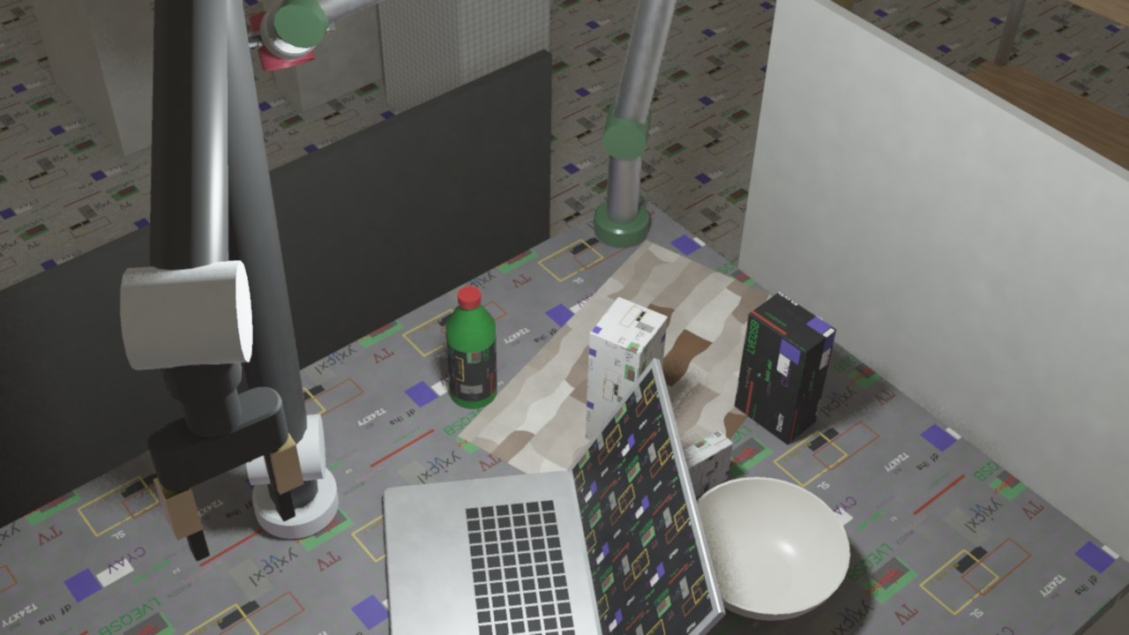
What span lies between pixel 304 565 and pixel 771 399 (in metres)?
0.631

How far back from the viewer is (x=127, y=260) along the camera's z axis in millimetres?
1879

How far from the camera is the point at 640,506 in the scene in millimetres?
1564

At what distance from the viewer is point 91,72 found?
10.653 feet

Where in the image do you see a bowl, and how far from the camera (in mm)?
(773,547), 1679 mm

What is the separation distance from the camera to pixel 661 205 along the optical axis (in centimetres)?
325.5

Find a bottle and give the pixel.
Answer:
(471,352)

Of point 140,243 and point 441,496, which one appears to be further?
point 140,243

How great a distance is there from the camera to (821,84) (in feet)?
7.056

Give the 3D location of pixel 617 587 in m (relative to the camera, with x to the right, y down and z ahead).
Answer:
(0.061, 0.311, 1.563)

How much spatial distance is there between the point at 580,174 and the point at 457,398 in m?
1.580

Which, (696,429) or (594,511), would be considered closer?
(594,511)

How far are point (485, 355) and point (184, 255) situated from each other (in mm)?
761

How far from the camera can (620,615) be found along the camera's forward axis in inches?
60.73

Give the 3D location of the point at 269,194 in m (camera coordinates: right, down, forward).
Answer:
(-0.304, -0.127, 1.397)

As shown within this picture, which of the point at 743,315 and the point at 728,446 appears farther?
the point at 743,315

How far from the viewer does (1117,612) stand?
84.94 inches

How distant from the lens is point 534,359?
75.06 inches

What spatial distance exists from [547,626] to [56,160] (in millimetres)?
2268
